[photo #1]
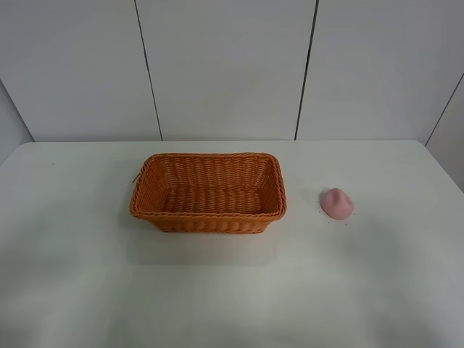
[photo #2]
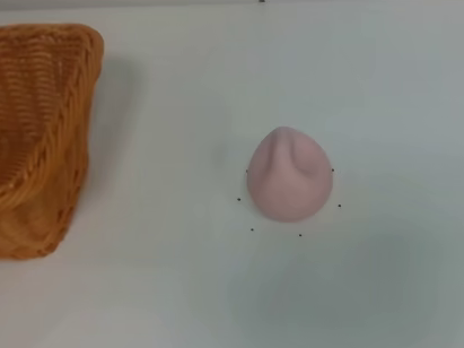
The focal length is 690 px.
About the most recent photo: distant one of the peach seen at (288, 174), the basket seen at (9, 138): the basket
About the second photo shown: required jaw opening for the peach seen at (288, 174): 6.3 cm
